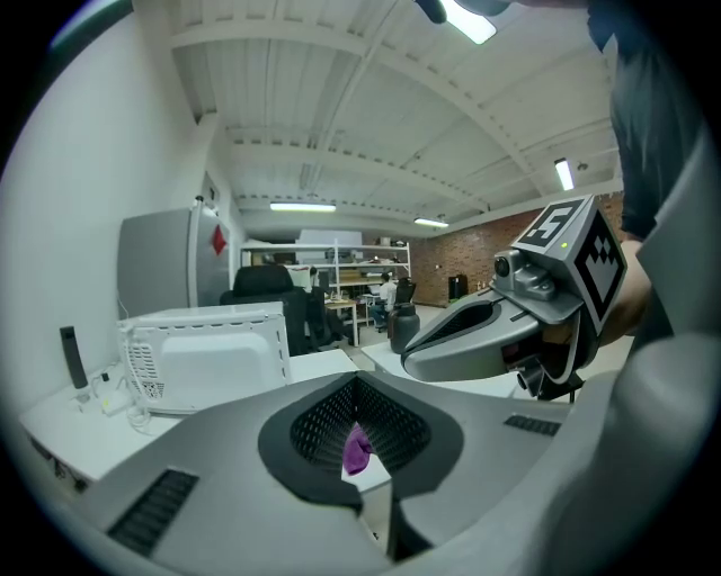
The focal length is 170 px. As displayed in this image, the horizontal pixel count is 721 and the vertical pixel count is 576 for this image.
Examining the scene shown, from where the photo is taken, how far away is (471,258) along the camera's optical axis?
435.3 centimetres

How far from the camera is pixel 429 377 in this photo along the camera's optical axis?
0.108 metres

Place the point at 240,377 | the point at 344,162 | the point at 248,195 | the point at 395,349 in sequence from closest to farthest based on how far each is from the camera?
the point at 240,377
the point at 395,349
the point at 344,162
the point at 248,195

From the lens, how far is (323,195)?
338.8 cm

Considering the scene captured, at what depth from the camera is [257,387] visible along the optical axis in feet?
1.054

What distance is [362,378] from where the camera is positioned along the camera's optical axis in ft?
0.308

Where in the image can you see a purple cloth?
[356, 449]

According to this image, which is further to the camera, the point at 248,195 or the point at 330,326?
the point at 248,195

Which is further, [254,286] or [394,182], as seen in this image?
[394,182]

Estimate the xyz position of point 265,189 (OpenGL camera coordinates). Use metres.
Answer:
(-1.839, 1.893, -2.861)

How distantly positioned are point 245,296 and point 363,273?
3215 millimetres

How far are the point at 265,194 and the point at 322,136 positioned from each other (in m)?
1.941

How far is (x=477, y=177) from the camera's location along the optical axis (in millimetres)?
2586

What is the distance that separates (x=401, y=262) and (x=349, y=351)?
272.1cm

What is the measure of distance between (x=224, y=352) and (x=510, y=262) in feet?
1.528

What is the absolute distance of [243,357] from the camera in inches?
11.92

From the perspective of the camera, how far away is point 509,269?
0.374 feet

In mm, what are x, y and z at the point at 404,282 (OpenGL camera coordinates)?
(814, 40, -2932)
